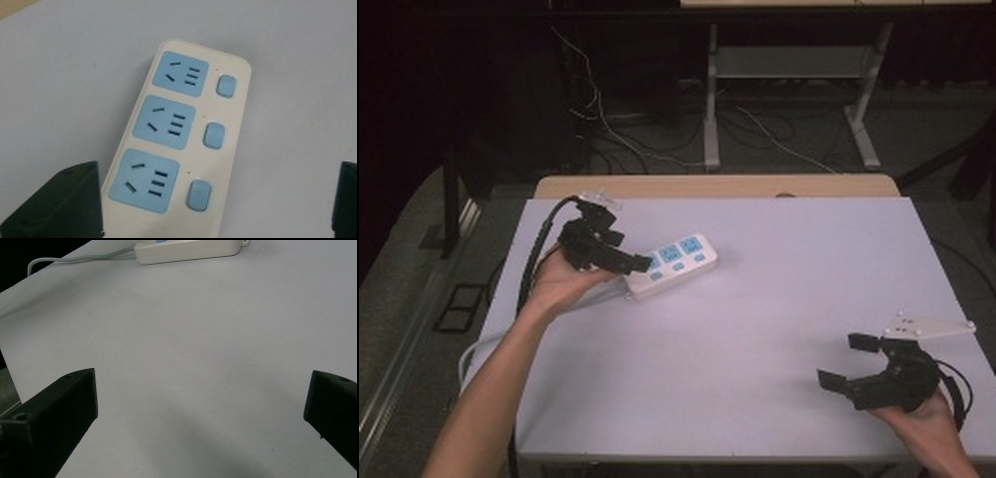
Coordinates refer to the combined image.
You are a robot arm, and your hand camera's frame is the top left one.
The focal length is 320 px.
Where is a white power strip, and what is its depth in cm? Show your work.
Position in the image: (175, 165)
Endpoints: (113, 158), (228, 184)
Apparent size = √((228 - 113)² + (184 - 158)²) = 118 px
Real size ≈ 7.1 cm
Depth = focal length × real size / apparent size = 320 × 7.1 / 118 = 19.3 cm
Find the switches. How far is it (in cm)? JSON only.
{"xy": [214, 135], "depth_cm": 20.4}
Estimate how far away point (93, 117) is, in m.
0.234
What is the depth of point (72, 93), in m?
0.240
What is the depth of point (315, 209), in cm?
22.6
